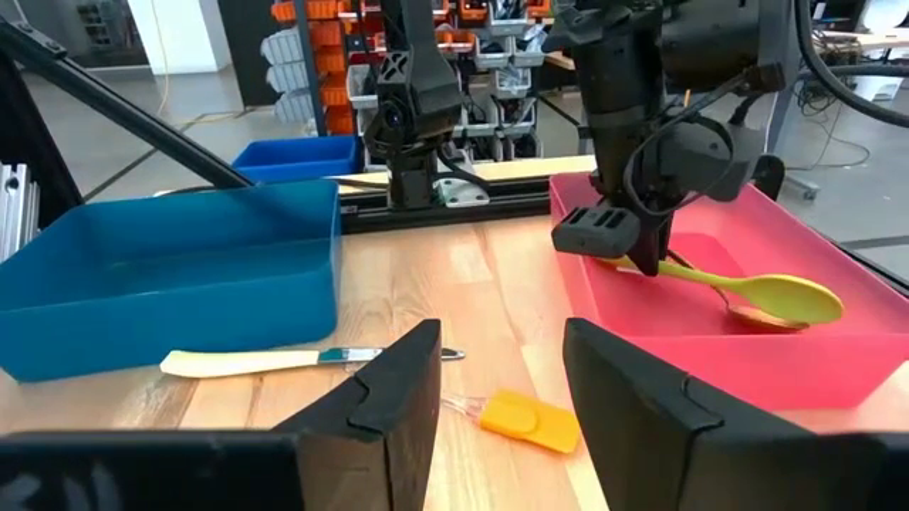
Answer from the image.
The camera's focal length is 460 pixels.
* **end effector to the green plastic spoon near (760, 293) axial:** 21.4 cm
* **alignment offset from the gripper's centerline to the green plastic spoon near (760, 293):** right 21.5 cm; down 8.8 cm
